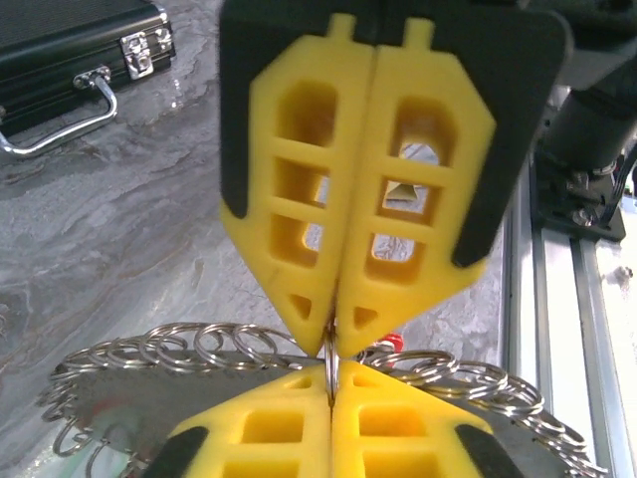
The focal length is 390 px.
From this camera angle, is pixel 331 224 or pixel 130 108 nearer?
pixel 331 224

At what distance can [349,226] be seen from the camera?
7.2 cm

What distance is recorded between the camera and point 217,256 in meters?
0.267

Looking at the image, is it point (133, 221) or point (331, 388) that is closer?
point (331, 388)

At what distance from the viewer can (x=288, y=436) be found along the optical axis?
7.2 cm

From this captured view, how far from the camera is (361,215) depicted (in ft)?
0.231

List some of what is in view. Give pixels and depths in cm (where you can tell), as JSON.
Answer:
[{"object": "keyring", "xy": [198, 347]}, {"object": "black case", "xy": [70, 50], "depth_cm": 33.1}]

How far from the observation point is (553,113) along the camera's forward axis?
37.7cm

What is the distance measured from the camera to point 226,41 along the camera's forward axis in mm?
64

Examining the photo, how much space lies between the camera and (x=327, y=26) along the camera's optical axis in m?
0.060

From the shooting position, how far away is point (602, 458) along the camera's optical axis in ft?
0.661

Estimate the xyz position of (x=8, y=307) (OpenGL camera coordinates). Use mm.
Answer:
(-187, -40, -229)

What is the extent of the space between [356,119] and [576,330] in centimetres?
25.8

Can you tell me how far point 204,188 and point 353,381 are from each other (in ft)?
0.851

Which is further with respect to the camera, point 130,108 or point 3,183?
point 130,108

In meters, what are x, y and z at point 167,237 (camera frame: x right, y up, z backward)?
(-0.110, 0.001, -0.274)

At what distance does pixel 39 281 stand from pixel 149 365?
189 mm

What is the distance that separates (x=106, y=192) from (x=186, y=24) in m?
0.334
